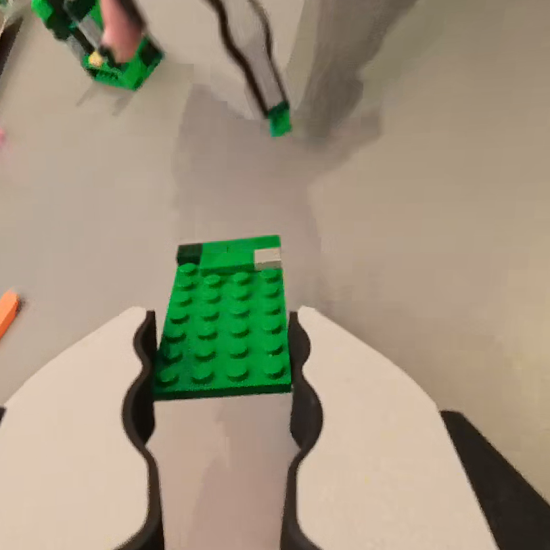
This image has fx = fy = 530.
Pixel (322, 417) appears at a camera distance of 9.0 centimetres.
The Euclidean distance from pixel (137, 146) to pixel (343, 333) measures 23.3 centimetres.
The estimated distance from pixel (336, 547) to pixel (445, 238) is 13.1 centimetres.
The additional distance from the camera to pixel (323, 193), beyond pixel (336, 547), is 15.2 centimetres.
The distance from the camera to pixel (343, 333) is 11.7 centimetres.
